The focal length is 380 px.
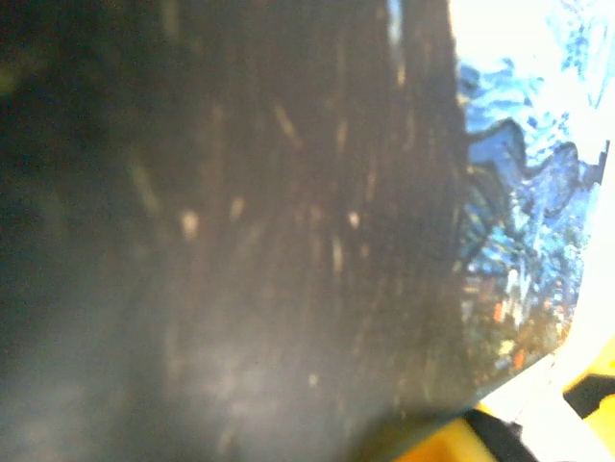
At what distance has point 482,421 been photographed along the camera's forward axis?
2.34 inches

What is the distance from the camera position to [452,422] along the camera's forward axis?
0.190ft

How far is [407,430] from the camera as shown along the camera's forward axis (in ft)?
0.193

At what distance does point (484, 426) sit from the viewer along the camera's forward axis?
2.28 inches

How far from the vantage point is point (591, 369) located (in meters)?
0.127

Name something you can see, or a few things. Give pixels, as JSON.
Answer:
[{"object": "tin", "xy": [523, 231]}]
